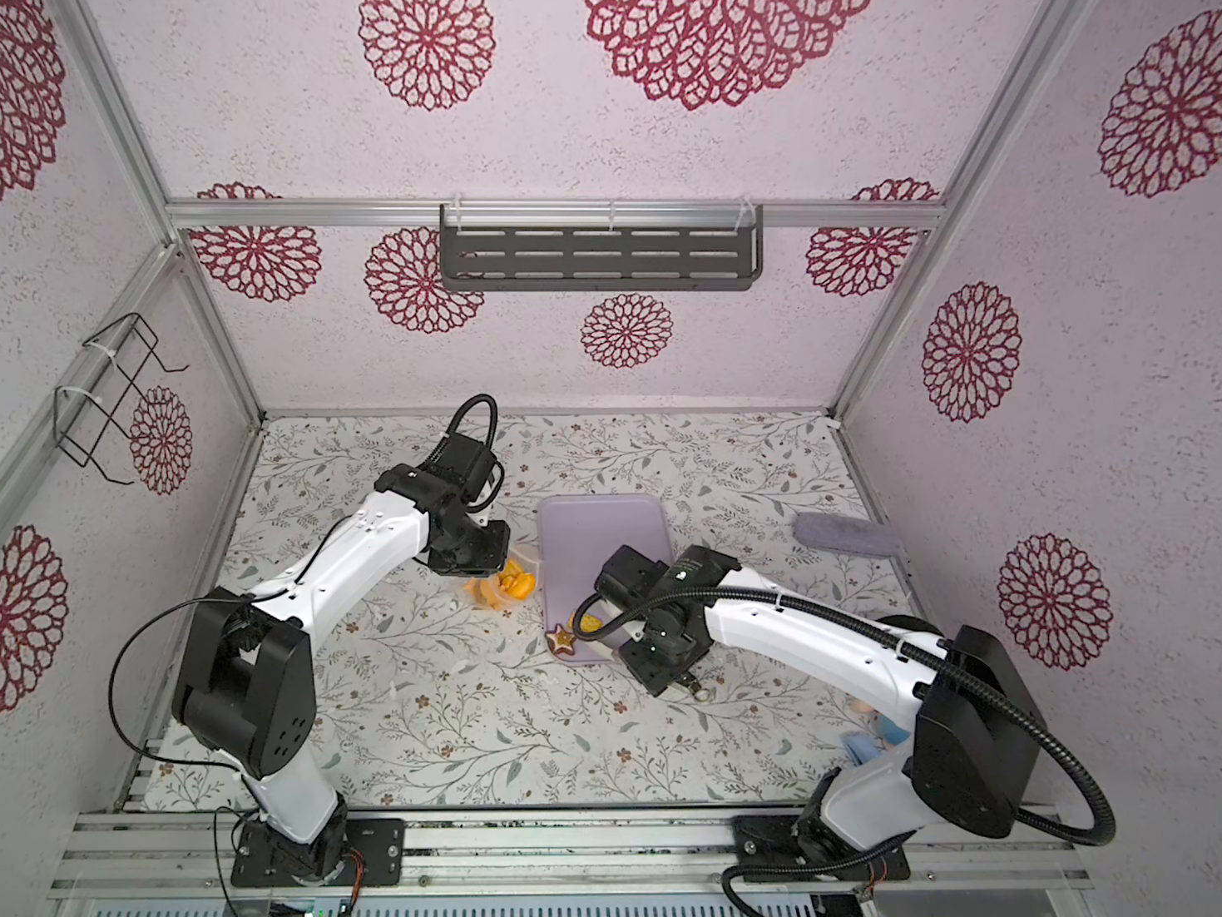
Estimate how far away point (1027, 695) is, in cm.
46.2
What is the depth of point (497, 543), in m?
0.774
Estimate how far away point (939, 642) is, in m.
0.465
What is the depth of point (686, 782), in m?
0.811
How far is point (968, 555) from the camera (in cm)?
94.9
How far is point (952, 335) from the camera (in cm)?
97.7
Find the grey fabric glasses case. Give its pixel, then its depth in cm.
(836, 532), 102.0 cm
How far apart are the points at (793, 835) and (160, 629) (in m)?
0.747
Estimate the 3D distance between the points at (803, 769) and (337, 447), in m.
0.926
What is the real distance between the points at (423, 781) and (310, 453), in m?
0.630
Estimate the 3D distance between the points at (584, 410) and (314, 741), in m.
0.769
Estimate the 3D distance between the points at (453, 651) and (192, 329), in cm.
70.9
